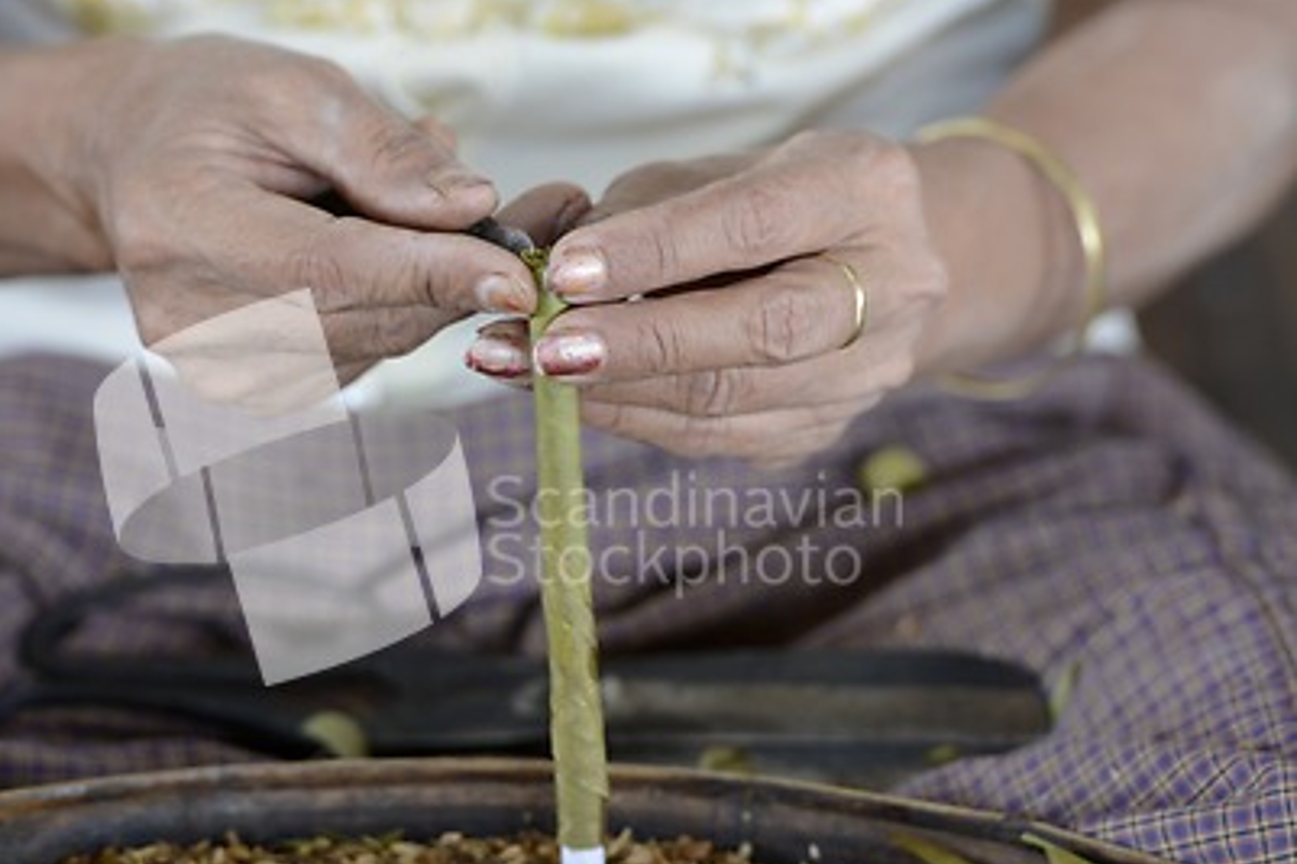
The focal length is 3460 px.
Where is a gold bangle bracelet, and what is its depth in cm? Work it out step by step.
Location: (1085, 244)
Opposite edges: (1023, 134), (1046, 380)
Apparent span = sqrt((1046 - 1023)**2 + (380 - 134)**2) = 247 px
Physical span ~ 6.2 cm
Distance from the camera = focal length * physical span / apparent span = 3460 * 6.2 / 247 = 86.9 cm
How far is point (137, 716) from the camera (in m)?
0.824
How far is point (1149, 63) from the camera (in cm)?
92.0
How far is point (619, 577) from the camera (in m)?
0.864
